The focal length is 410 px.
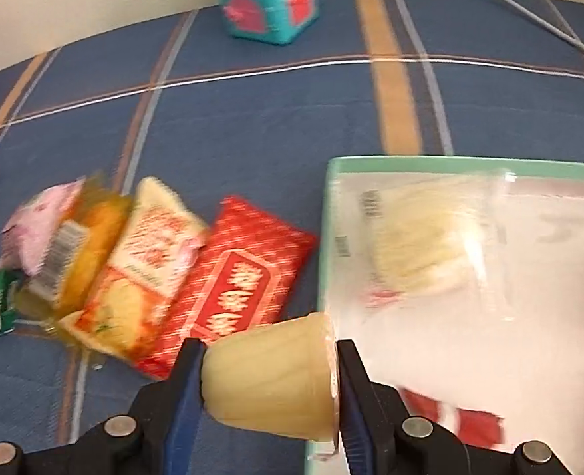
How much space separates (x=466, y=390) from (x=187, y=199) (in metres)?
0.214

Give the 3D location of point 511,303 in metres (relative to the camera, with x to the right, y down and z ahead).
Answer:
(0.128, 0.038, 0.211)

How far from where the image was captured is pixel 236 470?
187 millimetres

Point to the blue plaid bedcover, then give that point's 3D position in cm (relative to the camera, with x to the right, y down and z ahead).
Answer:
(257, 106), at (-2.7, -10.4, 31.3)

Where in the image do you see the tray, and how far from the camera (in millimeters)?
[567,305], 203 millimeters

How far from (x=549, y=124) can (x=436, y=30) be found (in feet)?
0.478

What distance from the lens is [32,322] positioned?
24.6cm

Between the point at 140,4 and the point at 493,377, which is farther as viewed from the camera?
the point at 140,4

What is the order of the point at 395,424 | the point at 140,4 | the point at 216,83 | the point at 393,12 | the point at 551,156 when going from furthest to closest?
the point at 140,4
the point at 393,12
the point at 216,83
the point at 551,156
the point at 395,424

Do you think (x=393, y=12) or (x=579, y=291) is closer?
(x=579, y=291)

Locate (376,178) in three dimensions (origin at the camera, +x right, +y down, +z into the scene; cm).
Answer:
(5.0, -3.5, 23.8)

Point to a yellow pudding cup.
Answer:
(273, 376)

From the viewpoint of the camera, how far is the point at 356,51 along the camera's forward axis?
13.12 inches

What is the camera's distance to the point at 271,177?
27.7cm

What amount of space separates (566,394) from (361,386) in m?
0.171

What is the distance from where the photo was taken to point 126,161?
1.002 ft

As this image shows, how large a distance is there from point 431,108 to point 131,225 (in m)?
0.229

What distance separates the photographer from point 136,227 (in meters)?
0.217

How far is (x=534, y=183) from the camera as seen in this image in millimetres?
236

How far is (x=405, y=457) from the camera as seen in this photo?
0.236 ft
